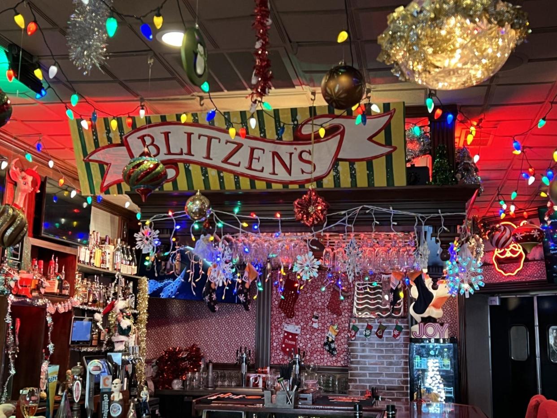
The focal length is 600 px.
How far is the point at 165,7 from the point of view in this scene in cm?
376

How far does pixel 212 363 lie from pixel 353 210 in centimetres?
510

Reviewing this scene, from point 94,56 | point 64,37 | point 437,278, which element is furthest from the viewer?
point 437,278

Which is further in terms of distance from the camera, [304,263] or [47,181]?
[47,181]

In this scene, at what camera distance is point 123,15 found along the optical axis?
380cm

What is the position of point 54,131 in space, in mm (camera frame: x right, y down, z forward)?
(-2242, -780, 5984)

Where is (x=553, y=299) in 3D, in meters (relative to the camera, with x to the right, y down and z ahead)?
(4.26, 1.41, 9.23)

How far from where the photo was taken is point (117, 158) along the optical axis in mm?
5355

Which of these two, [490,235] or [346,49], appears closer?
[346,49]

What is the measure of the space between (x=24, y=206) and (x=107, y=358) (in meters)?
2.17

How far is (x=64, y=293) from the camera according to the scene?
6629 mm

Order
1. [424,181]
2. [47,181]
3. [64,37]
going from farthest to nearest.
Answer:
1. [47,181]
2. [424,181]
3. [64,37]

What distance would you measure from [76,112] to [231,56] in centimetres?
184

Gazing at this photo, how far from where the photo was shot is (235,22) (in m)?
3.95

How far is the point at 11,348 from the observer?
553 centimetres

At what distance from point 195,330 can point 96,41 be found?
21.5 feet

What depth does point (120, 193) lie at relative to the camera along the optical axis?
5.53 m

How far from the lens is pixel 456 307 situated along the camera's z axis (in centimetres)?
928

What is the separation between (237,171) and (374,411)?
277cm

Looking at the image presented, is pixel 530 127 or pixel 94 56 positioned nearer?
pixel 94 56

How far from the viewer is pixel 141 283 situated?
840cm

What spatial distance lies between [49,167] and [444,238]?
4498 millimetres

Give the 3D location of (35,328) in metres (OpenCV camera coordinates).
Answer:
(-2.42, 1.19, 5.94)
